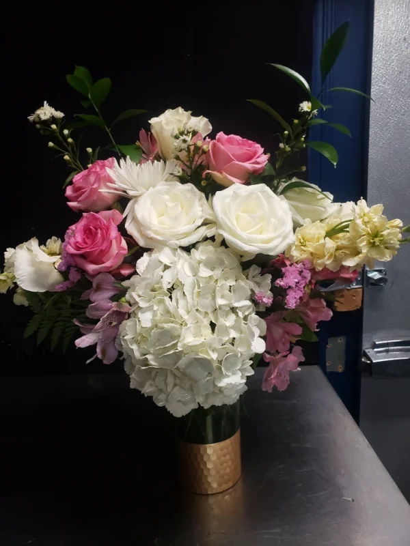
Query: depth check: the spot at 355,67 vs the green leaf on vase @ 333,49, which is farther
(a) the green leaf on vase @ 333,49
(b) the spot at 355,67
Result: b
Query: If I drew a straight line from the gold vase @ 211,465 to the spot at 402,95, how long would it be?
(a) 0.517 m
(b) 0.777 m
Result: b
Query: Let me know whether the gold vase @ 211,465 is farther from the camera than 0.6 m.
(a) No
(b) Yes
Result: b
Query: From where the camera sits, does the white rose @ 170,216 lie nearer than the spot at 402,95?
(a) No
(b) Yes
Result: b
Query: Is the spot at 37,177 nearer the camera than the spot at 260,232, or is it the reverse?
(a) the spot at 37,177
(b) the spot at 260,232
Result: b
